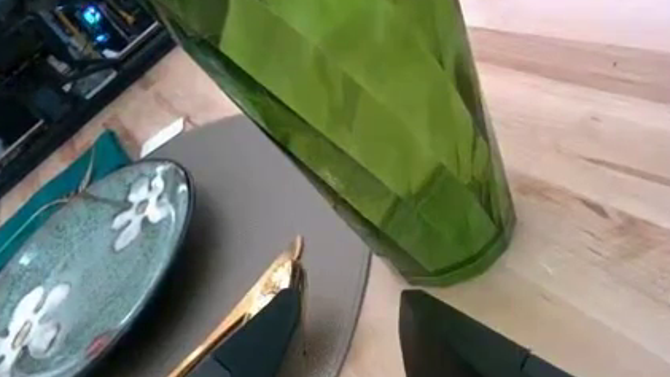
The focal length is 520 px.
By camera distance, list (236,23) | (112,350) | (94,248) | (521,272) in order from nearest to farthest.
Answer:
(236,23)
(521,272)
(112,350)
(94,248)

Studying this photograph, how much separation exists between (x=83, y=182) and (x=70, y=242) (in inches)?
4.03

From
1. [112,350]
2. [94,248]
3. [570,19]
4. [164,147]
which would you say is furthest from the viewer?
[164,147]

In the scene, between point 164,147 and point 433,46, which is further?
point 164,147

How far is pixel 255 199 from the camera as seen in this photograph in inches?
13.02

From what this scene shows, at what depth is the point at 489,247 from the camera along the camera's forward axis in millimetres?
213

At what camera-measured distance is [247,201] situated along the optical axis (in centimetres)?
33.3

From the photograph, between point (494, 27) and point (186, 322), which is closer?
point (186, 322)

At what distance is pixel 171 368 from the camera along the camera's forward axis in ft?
0.858

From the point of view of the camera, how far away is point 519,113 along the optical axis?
273mm

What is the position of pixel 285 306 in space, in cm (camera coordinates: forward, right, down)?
(9.2, -0.9, 2.1)

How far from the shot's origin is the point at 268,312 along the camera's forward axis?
0.088 metres

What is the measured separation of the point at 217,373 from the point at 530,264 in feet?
0.562

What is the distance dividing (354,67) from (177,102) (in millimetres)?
415

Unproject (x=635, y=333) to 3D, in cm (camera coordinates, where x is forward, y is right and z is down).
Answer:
(17.4, 10.0, 4.8)

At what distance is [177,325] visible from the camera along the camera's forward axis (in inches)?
11.07

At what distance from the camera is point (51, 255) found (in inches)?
15.90

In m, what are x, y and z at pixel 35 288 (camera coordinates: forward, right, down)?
(0.385, -0.233, 0.078)

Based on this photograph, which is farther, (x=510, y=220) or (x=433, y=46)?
(x=510, y=220)

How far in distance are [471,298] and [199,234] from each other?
7.49 inches

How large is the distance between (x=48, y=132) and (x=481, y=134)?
0.612m

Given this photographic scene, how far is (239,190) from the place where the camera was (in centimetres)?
34.6
